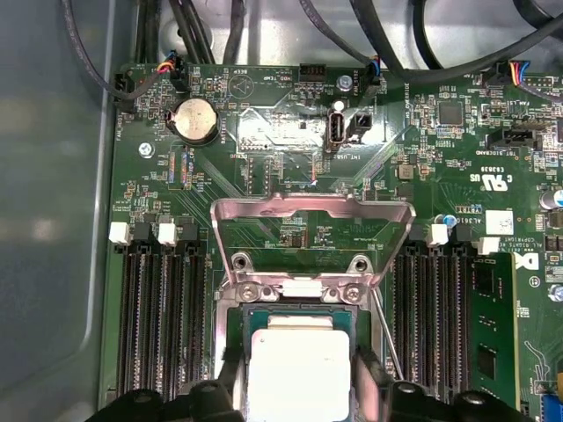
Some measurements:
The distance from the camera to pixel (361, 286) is 16 cm.
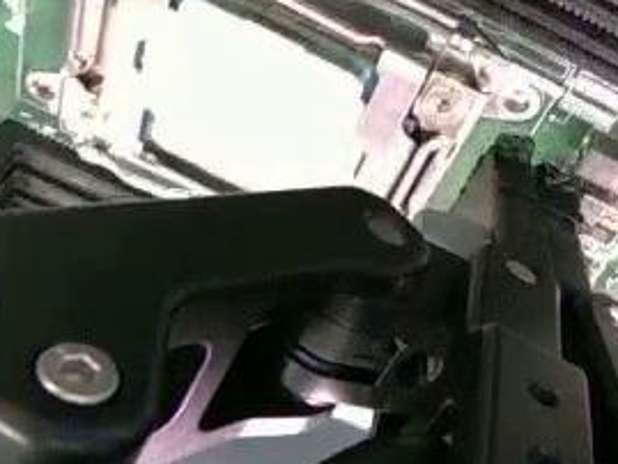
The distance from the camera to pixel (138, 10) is 19 cm.
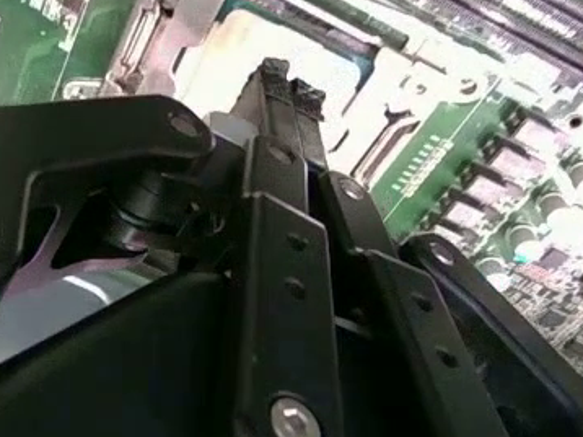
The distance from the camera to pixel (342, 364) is 9 cm.
